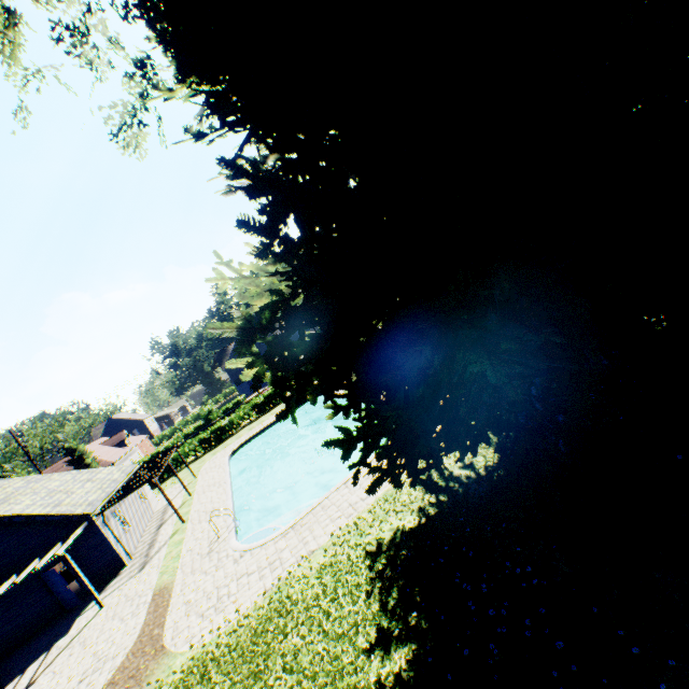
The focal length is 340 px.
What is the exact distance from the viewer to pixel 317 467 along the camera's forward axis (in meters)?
23.0

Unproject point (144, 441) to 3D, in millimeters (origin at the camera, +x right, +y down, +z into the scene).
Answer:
(-40977, 19991, 70688)

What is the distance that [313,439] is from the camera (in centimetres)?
3020

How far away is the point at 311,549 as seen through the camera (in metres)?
10.6

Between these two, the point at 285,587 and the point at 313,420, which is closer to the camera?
the point at 285,587

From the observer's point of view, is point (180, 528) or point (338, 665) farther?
point (180, 528)

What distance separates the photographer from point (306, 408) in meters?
33.2

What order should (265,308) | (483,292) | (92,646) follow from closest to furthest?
(483,292)
(265,308)
(92,646)

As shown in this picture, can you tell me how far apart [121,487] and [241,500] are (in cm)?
764

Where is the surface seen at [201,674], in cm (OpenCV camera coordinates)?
(-345, 798, 834)

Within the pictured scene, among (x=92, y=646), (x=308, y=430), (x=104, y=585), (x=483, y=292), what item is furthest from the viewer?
(x=308, y=430)

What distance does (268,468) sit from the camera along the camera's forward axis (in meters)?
30.0

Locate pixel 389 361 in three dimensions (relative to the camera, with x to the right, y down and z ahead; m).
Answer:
(0.88, 0.33, 6.75)

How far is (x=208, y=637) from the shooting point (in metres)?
9.49

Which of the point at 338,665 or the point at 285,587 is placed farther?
the point at 285,587

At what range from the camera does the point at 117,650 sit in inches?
448

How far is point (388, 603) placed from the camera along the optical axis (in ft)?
24.1

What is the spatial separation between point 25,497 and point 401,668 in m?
22.2

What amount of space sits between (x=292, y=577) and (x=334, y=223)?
389 inches

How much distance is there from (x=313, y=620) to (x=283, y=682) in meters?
1.21

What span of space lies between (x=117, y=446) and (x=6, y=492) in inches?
1909

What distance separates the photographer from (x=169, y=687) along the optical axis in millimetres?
8602

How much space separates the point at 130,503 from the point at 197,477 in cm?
600
